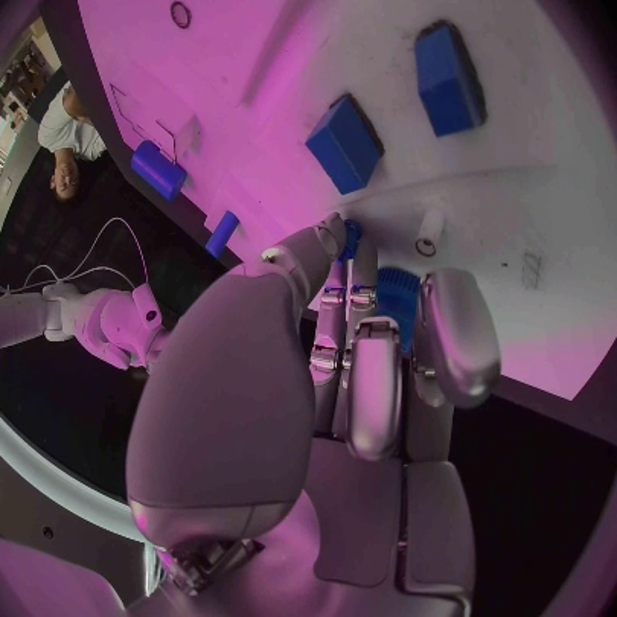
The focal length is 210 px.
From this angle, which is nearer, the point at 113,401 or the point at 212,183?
the point at 212,183

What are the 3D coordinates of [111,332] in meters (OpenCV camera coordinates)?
(-0.309, 0.029, 0.231)

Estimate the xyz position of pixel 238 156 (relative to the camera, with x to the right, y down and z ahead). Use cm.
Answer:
(-4.7, -8.5, 12.2)

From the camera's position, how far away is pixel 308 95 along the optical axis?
2.41 inches

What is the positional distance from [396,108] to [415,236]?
60mm

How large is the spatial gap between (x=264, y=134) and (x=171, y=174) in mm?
144

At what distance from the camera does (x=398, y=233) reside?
0.344 ft

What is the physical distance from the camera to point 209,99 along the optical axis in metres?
0.09

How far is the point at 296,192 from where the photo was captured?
0.12 metres

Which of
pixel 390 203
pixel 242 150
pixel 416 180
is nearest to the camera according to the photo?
pixel 416 180

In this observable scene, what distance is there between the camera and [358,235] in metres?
0.12

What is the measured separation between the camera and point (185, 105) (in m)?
0.10

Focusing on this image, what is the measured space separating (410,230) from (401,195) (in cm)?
1.9

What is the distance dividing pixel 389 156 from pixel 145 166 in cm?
22.5

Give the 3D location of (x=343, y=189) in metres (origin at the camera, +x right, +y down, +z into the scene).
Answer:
(0.013, -0.034, 0.069)

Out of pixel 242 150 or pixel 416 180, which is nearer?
pixel 416 180

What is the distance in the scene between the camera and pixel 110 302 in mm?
236

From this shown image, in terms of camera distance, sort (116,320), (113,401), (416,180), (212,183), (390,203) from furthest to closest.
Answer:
(113,401) → (116,320) → (212,183) → (390,203) → (416,180)

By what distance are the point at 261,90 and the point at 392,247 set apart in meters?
0.10

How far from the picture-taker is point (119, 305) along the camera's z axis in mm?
241

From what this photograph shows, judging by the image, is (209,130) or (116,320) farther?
(116,320)

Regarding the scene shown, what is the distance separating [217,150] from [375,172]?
0.12 m

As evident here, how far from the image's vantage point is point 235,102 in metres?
0.08
